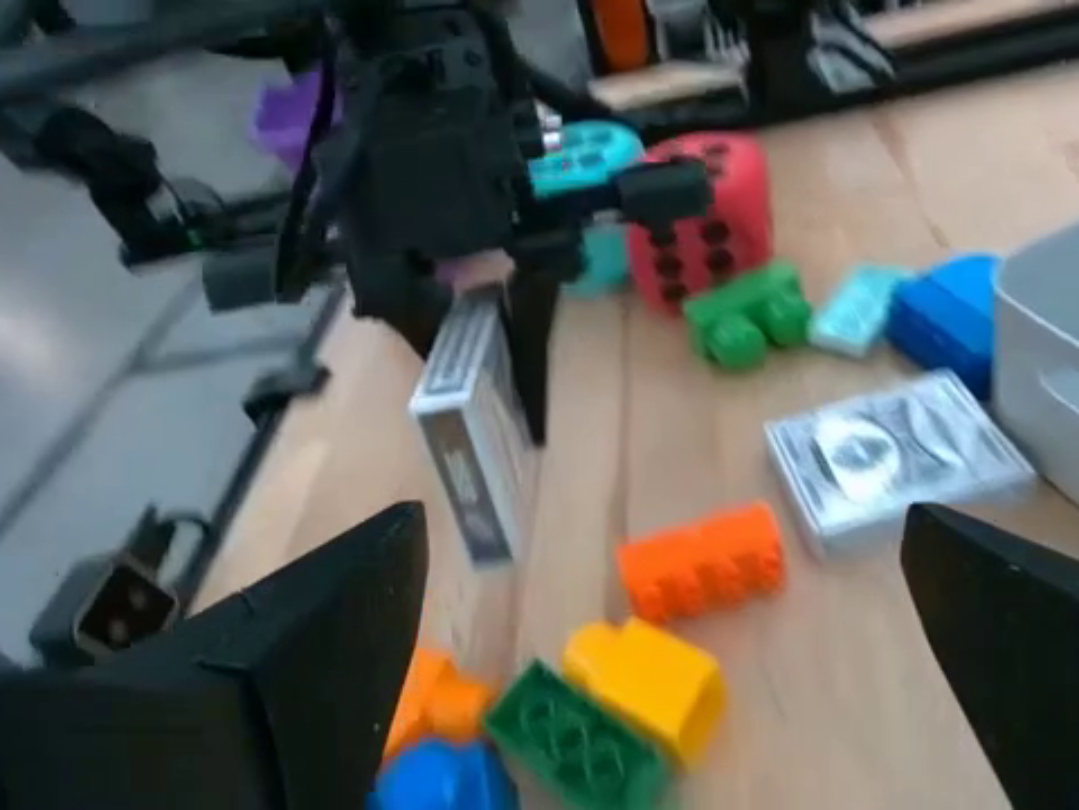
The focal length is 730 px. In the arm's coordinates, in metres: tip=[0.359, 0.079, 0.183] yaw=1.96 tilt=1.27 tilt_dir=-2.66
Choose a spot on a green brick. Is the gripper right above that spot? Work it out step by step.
Green brick: pixel (745, 318)
Spot straight below the gripper: below the image
Offset right in the image ≈ 0.027 m
Offset up in the image ≈ 0.264 m
Image right, in the arm's axes = (cos(yaw), sin(yaw)) = (cos(1.96), sin(1.96)) = (-0.379, 0.925)
Image up, in the arm's axes = (-sin(yaw), cos(yaw)) = (-0.925, -0.379)
Move = offset right * image right + offset up * image up = 0.027 * (-0.379, 0.925) + 0.264 * (-0.925, -0.379) = (-0.254, -0.075) m
Goal = tip + move = (0.359, 0.079) + (-0.254, -0.075) = (0.105, 0.004) m
Length of the move = sqrt((-0.254)^2 + (-0.075)^2) = 0.265 m
Lined up (within 0.02 m)? 0.265 >= 0.02, so no
